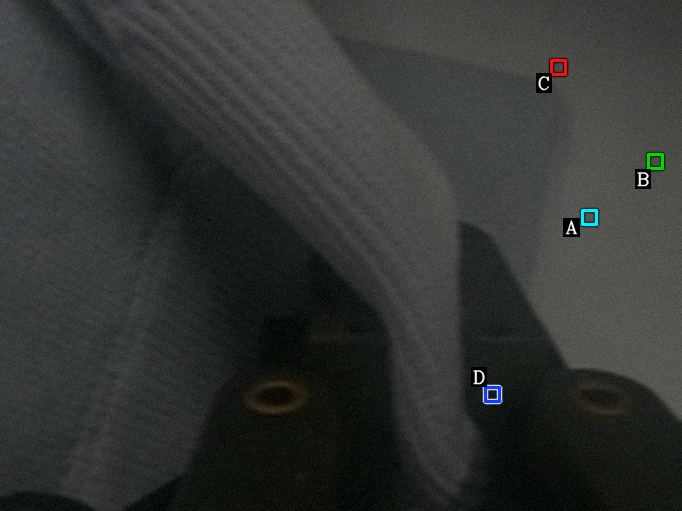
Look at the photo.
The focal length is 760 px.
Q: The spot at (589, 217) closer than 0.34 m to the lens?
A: Yes
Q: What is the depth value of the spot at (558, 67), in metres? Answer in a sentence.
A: From the viewpoint of this photo, the spot at (558, 67) is 0.16 m away.
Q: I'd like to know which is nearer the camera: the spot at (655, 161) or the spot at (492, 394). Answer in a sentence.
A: The nearer to the camera, of the spot at (655, 161) and the spot at (492, 394), is the spot at (492, 394).
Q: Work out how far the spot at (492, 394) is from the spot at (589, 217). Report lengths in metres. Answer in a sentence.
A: A string stretched from the spot at (492, 394) to the spot at (589, 217) would measure 0.07 m.
